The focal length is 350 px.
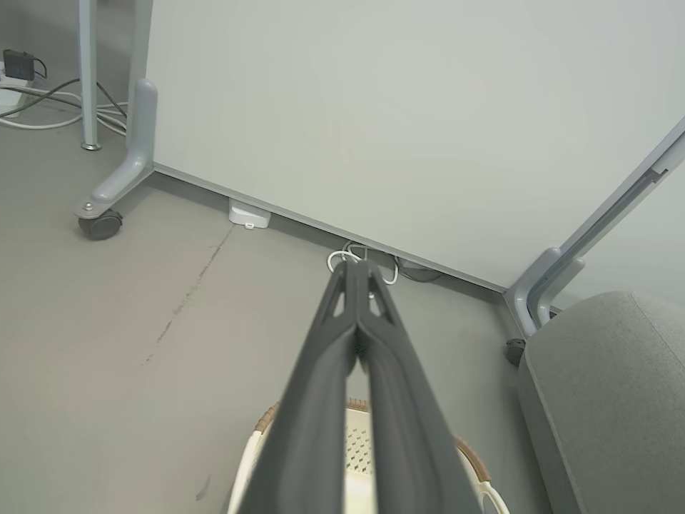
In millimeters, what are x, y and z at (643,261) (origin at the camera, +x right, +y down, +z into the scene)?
(754, 13, 808)

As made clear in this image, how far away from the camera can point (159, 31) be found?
0.594m

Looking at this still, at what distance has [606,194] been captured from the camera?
0.708 m

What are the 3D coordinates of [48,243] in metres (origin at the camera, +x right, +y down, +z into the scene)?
(-0.501, -0.024, 0.613)

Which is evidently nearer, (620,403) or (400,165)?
(620,403)

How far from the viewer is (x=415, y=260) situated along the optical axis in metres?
0.864

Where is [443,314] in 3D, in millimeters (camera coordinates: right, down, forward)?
(253, 143, 857)

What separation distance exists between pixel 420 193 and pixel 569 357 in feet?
1.372

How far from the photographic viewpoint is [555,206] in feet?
2.426

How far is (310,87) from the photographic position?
63.0 centimetres

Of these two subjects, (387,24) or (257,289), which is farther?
(257,289)

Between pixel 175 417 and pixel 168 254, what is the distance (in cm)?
31.8

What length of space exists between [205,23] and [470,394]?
84.5 centimetres

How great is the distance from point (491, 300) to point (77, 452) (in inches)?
36.76

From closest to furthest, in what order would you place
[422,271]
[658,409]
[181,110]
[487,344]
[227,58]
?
1. [658,409]
2. [227,58]
3. [181,110]
4. [487,344]
5. [422,271]

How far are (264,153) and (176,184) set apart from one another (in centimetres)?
26.7

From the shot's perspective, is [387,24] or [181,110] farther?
[181,110]

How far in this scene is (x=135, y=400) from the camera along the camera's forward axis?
1.600 feet

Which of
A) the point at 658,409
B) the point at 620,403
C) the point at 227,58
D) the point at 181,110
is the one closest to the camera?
the point at 658,409

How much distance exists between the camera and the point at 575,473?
48.3 centimetres

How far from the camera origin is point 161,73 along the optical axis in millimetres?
639

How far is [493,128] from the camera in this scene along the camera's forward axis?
645 mm

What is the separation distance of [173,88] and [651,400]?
35.75 inches
